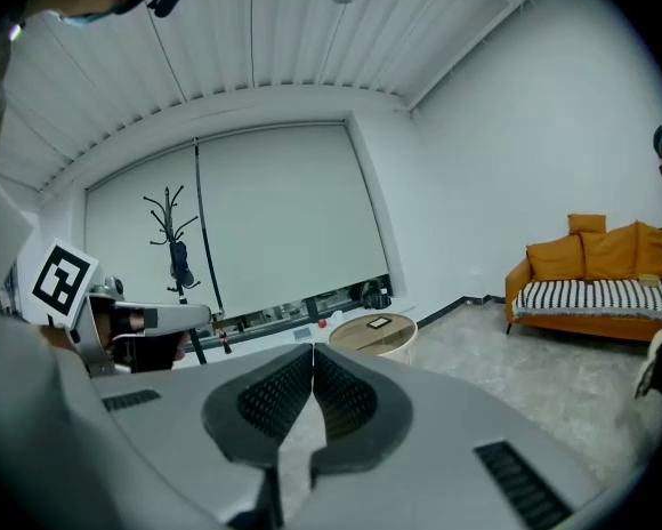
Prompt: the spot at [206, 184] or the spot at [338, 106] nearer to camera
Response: the spot at [206, 184]

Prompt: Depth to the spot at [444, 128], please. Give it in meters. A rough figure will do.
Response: 1.6m

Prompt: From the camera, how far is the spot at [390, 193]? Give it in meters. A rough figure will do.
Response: 1.7m

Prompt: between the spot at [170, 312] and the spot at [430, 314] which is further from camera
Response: the spot at [430, 314]

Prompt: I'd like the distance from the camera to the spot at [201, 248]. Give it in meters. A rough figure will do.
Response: 1.3m

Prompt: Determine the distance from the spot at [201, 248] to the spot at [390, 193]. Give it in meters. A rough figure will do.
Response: 1.9m

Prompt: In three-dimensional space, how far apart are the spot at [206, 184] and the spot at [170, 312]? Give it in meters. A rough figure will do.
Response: 1.8m

